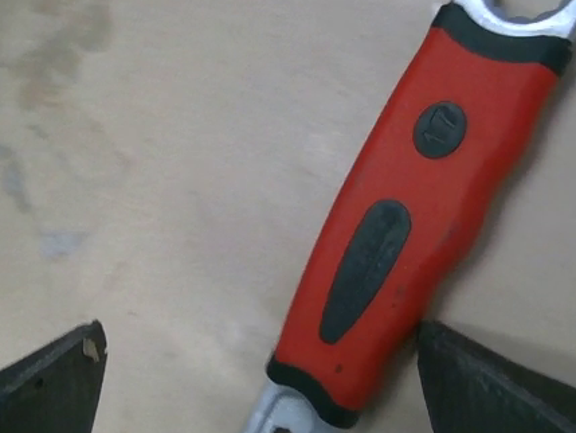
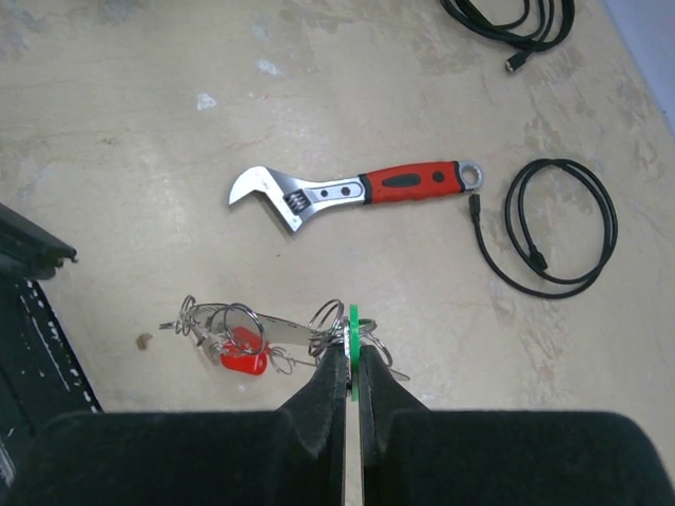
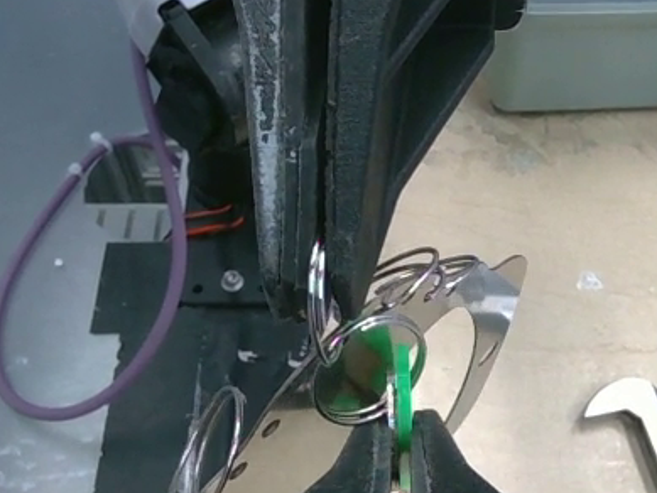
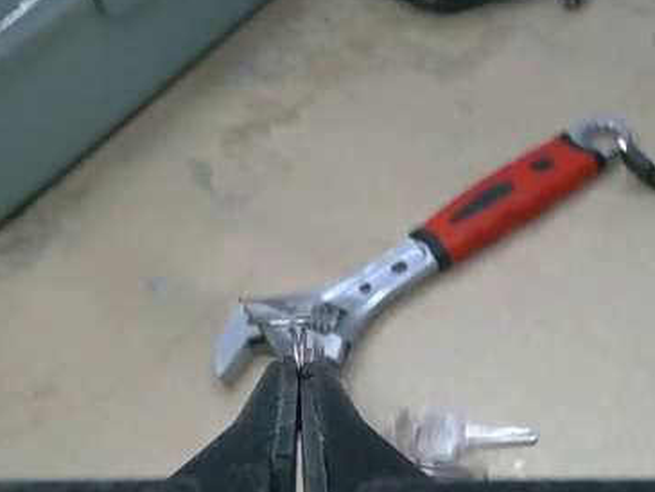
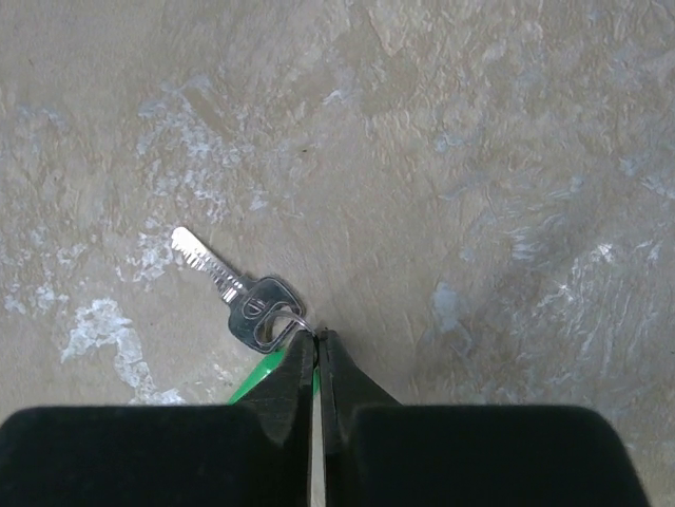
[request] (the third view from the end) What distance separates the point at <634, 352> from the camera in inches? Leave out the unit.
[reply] 17.1
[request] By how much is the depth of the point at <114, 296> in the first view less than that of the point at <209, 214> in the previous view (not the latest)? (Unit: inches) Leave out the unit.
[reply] 11.0
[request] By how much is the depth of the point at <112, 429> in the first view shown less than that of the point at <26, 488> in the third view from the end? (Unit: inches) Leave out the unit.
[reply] 7.5
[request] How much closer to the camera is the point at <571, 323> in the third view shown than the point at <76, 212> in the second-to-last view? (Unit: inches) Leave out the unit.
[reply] 3.1
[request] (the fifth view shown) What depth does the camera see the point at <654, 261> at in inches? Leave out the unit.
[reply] 5.5
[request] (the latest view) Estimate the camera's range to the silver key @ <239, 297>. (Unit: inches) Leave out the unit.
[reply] 6.1
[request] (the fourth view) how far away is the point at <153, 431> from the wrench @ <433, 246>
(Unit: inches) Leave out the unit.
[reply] 6.6
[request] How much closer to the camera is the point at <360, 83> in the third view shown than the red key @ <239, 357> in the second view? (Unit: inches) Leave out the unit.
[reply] 10.8
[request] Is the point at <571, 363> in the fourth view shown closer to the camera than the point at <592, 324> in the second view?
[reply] yes
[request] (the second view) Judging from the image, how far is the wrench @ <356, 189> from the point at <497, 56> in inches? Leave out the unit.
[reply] 9.9
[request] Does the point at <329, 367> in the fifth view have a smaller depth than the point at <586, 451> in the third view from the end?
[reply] yes
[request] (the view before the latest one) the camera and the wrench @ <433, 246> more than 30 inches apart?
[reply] no
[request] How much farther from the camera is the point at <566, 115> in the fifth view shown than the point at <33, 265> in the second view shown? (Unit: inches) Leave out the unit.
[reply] 2.0
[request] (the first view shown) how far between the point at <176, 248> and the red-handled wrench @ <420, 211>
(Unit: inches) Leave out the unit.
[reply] 3.5
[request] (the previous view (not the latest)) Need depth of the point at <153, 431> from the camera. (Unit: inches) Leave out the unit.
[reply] 15.1
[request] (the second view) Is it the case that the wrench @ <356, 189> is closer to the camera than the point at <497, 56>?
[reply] yes
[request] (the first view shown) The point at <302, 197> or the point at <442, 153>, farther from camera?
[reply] point at <302, 197>
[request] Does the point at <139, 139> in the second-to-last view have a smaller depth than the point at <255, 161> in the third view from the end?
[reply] no
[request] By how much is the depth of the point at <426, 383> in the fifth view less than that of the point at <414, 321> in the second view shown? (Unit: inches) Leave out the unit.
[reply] 11.0
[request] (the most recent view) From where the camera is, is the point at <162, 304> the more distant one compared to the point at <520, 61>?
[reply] yes
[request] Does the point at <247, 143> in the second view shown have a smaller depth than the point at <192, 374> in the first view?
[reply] no
